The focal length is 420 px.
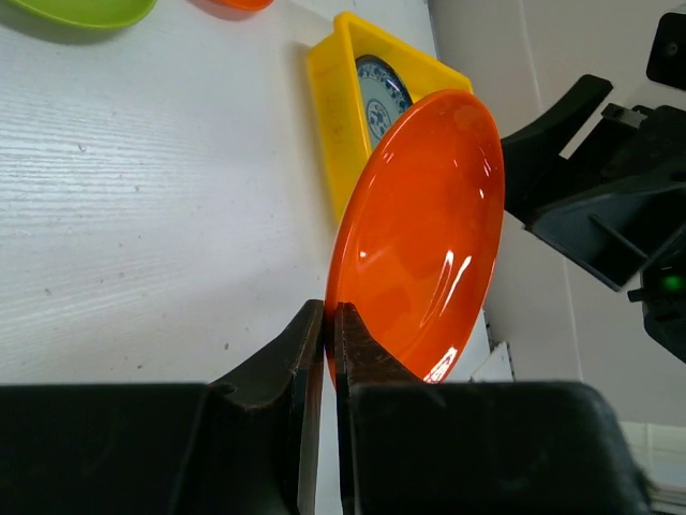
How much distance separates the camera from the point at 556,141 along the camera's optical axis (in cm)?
26.3

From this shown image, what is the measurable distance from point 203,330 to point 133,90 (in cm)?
18.1

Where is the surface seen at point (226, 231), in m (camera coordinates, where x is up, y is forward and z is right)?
(0.027, 0.347, -0.099)

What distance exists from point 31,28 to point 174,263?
6.47 inches

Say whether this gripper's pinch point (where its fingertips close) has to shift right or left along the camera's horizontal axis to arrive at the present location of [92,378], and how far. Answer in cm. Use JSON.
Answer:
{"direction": "left", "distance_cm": 14.9}

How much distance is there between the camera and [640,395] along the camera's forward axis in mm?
729

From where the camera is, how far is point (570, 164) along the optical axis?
274 mm

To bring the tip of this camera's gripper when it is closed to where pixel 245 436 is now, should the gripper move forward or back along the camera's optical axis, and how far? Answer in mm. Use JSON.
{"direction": "back", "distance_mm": 102}

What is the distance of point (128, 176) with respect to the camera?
28.7 cm

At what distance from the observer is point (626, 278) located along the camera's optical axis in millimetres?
228

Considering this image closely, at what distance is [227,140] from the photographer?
35.8cm

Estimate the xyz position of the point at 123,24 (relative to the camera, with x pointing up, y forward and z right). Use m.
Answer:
(0.160, 0.278, -0.149)

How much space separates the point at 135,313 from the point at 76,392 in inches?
10.81

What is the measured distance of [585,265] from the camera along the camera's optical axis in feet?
0.743

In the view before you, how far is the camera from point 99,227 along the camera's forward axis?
267 millimetres

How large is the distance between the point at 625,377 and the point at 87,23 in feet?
2.913

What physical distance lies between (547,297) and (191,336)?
0.693 meters

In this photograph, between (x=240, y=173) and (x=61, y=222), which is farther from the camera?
(x=240, y=173)

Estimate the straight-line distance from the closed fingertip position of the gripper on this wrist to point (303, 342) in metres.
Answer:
0.048

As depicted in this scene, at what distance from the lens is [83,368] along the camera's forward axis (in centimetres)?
25.1

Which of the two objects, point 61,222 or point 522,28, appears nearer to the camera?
point 61,222

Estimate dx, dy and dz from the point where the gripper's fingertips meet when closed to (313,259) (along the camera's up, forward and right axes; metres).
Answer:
(0.021, 0.278, -0.027)

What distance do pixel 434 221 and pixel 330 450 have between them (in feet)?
0.976

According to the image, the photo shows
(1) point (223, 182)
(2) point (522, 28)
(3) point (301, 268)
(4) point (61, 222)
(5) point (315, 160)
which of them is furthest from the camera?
(2) point (522, 28)

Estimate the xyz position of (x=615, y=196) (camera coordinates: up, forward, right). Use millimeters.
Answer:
(33, 206, 133)

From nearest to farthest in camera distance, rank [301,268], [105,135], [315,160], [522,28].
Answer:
[105,135] < [301,268] < [315,160] < [522,28]

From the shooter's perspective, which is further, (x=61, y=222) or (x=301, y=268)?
(x=301, y=268)
